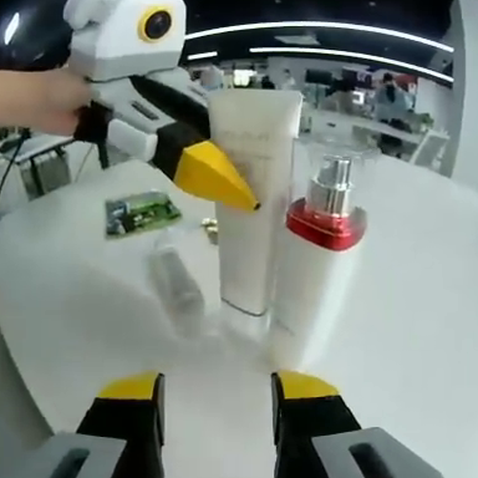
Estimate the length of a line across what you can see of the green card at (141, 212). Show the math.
Real size ≈ 11.6 cm
Edge pixels: (106, 220), (173, 205)
Apparent size = √((173 − 106)² + (220 − 205)²) = 69 px
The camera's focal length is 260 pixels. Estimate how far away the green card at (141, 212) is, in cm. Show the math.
Distance = focal length × real size ÷ apparent size = 260 × 11.6 ÷ 69 = 43.7 cm
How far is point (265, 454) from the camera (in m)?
0.14
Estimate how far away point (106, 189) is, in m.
0.54
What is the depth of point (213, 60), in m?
4.50
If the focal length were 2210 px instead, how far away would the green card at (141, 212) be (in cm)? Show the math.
Distance = focal length × real size ÷ apparent size = 2210 × 11.6 ÷ 69 = 371.5 cm
